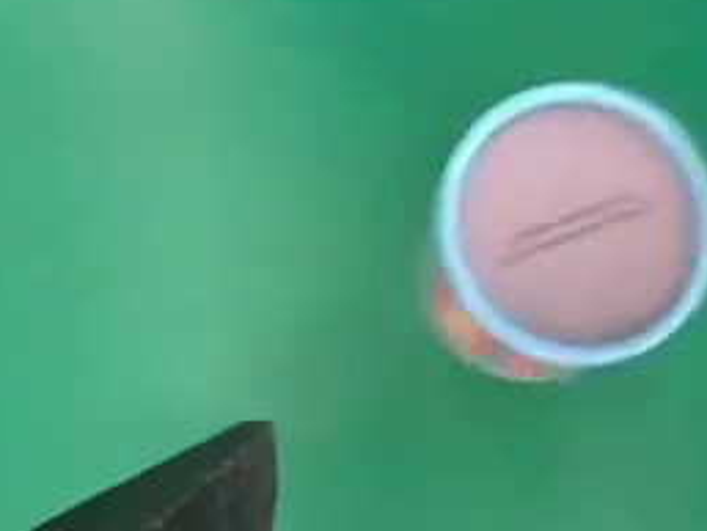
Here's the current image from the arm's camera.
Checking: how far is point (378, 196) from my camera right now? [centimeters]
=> about 25.2cm
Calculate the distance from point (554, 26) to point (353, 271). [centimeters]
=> about 9.3cm
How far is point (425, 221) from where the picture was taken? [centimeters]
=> about 25.1cm
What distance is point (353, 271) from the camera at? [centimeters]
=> about 24.8cm
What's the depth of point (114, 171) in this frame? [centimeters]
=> about 25.2cm
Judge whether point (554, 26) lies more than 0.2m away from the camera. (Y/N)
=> Y
